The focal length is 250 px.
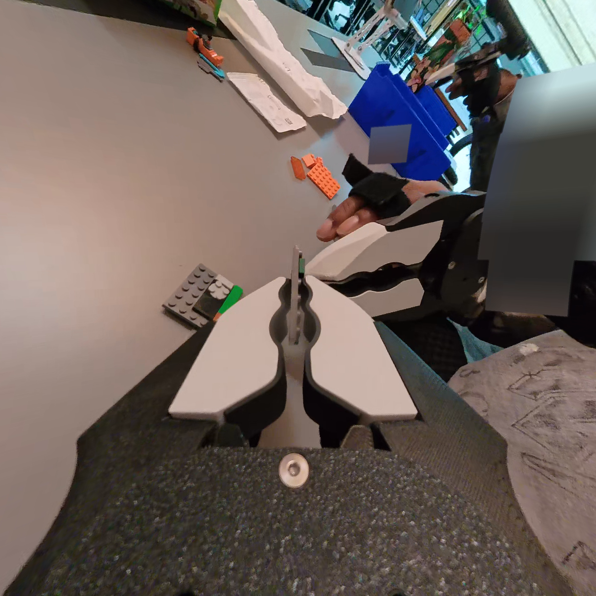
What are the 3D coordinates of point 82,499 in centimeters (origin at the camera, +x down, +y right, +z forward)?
(3.8, -4.1, 4.8)

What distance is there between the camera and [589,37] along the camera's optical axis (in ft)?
11.884

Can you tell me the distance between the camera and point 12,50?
18.1cm

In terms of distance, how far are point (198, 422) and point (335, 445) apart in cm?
17.4

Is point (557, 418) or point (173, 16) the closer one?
point (557, 418)

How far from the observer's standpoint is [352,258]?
14.7 centimetres

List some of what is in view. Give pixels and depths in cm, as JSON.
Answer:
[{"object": "dark grey lego plate", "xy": [295, 258], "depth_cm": 12.6}, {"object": "grey table", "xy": [113, 161], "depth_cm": 19.3}]

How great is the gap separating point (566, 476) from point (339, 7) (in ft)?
17.815

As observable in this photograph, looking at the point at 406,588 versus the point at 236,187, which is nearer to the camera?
the point at 406,588

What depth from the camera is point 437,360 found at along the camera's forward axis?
32.1 centimetres

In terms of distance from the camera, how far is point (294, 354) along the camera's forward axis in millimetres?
221

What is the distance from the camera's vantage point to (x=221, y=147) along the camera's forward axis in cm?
27.3

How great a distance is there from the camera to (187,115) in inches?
10.29

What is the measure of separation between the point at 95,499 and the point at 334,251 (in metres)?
0.135

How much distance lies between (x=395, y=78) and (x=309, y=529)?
0.945 metres

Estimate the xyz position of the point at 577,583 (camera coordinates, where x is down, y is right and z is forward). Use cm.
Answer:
(16.5, 16.2, 14.5)

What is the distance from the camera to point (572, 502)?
0.167 meters

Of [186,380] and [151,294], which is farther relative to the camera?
[151,294]
